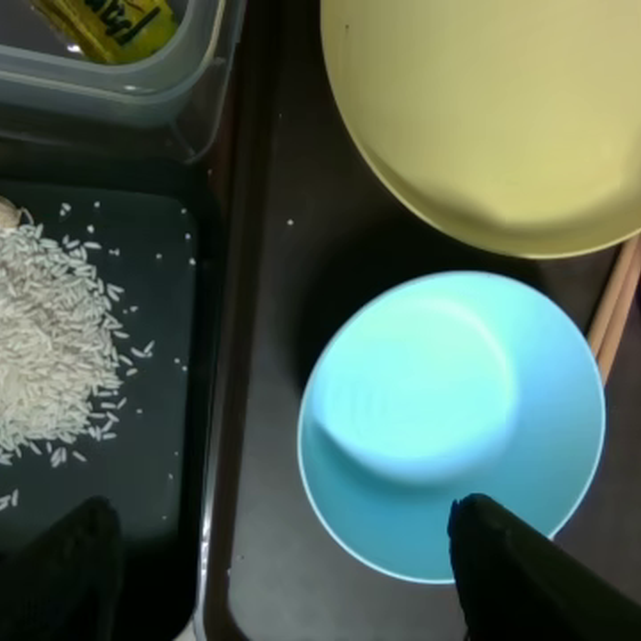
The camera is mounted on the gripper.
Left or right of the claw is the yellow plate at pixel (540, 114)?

right

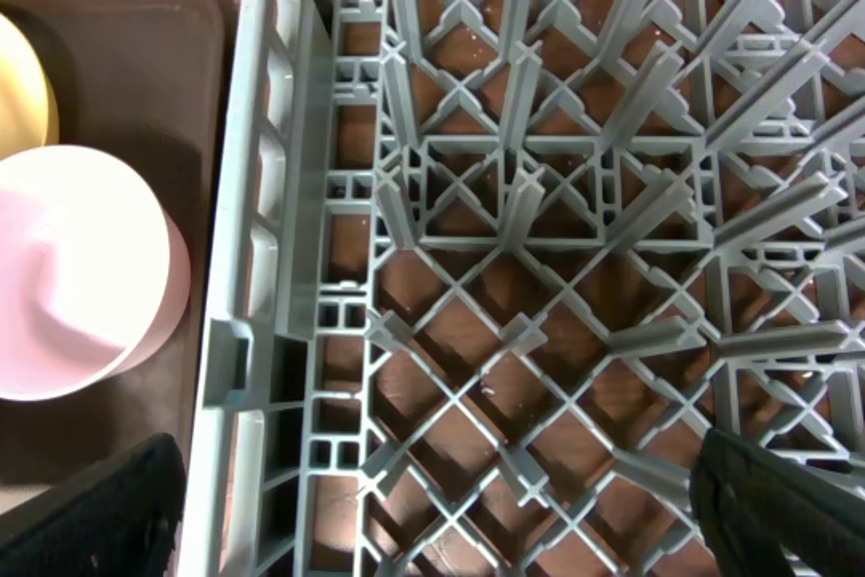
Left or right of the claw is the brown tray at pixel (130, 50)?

left

